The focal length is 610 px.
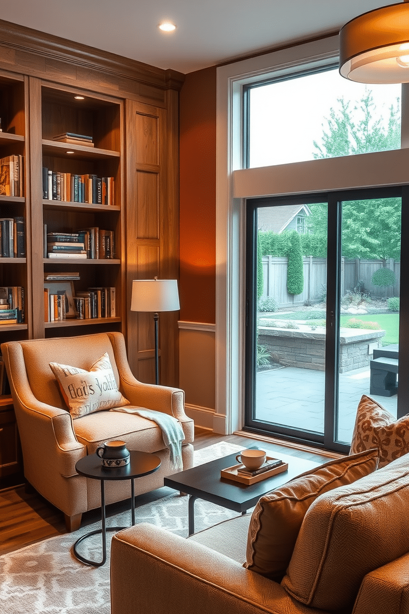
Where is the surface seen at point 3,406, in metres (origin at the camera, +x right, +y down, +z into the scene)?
(-1.29, 0.64, 3.91)

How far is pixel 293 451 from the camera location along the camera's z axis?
4545 millimetres

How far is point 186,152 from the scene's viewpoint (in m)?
5.19

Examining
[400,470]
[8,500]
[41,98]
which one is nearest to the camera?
[400,470]

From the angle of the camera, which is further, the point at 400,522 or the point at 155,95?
the point at 155,95

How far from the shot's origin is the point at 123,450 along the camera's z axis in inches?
118

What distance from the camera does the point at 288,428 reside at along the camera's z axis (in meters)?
4.81

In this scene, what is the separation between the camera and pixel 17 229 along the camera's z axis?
4148 millimetres

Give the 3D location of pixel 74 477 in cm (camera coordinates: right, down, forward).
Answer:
(-70, 91, 323)

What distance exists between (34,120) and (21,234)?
0.78 meters

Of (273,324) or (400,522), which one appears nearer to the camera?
(400,522)

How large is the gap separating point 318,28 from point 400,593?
12.6 feet

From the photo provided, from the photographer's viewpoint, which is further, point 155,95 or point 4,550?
point 155,95

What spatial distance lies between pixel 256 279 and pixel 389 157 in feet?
4.85

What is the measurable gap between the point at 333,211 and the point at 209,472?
7.44 feet

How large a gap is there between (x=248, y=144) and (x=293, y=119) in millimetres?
458

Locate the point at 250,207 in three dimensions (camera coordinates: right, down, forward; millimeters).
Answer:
(376, -806, 4949)

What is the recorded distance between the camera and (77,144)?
14.9 feet

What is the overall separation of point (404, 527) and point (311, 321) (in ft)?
10.4

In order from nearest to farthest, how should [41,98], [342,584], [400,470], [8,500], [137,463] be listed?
1. [342,584]
2. [400,470]
3. [137,463]
4. [8,500]
5. [41,98]

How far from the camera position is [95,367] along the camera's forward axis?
3998mm

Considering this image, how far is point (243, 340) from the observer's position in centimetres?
502

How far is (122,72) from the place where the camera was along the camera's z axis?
4.74 meters
